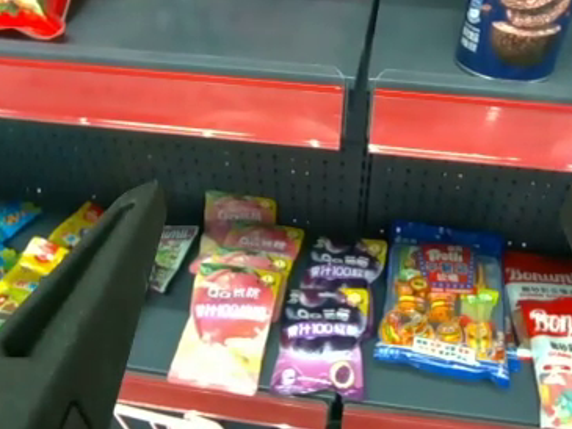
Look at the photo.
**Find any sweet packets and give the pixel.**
(329,318)

